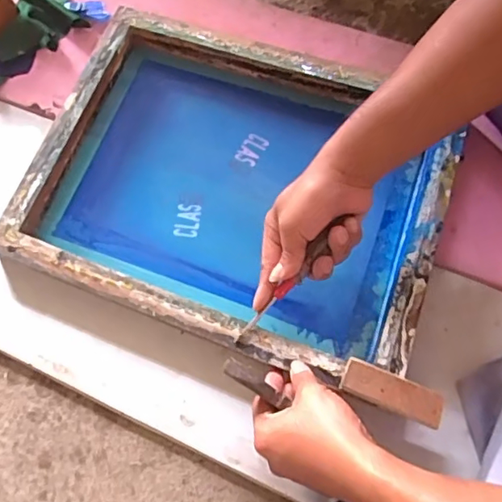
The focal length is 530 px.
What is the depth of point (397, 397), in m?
0.489
